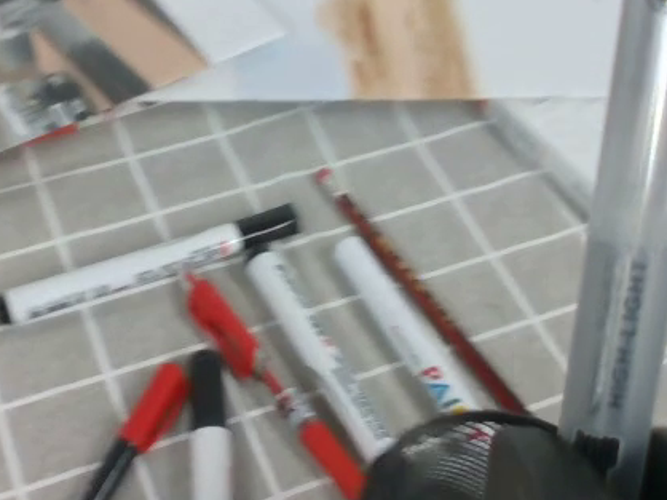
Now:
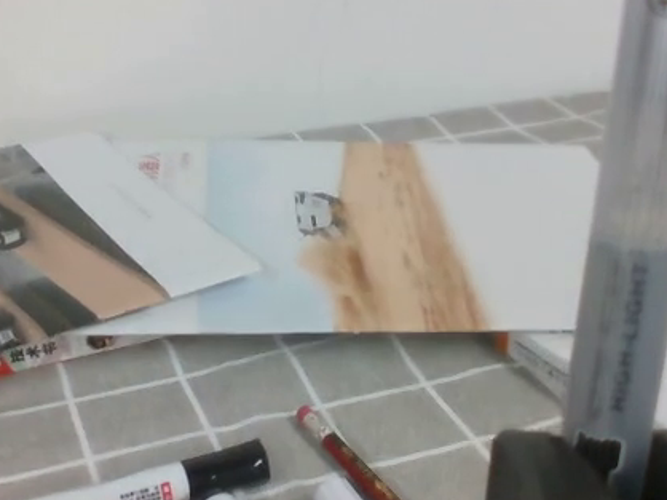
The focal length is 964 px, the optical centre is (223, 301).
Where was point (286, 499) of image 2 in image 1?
[310, 249]
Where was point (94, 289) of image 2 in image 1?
[143, 53]
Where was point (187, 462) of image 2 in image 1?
[237, 223]
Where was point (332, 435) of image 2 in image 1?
[345, 195]
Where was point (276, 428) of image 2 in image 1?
[300, 187]
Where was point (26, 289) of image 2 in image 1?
[84, 52]
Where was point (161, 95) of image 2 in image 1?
out of view
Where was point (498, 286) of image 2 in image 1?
[485, 49]
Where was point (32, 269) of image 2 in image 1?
[84, 27]
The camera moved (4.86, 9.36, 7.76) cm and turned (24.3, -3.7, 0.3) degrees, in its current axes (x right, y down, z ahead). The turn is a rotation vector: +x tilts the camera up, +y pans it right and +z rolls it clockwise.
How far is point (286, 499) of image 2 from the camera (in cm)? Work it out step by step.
In image 1: (310, 249)
Lens distortion: small
Without the rotation = (310, 249) rotated by (-24.3, 3.7, -0.3) degrees = (384, 676)
Parallax in y = 676 - 499 = 177 px
Pixels from centre = 676 - 301 = 375 px
Depth = (focal length * move down - pixels from centre * move ahead) / parallax = (964 * 9.36 - 375 * 7.76) / 177 = (9023.04 - 2910) / 177 = 6113.04 / 177 = 34.5 cm
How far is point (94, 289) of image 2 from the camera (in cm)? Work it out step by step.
In image 1: (143, 53)
Lens distortion: small
Without the rotation = (143, 53) rotated by (-24.3, 3.7, -0.3) degrees = (207, 469)
Parallax in y = 469 - 289 = 180 px
Pixels from centre = 469 - 301 = 168 px
Depth = (focal length * move down - pixels from centre * move ahead) / parallax = (964 * 9.36 - 168 * 7.76) / 180 = (9023.04 - 1303.68) / 180 = 7719.36 / 180 = 42.9 cm
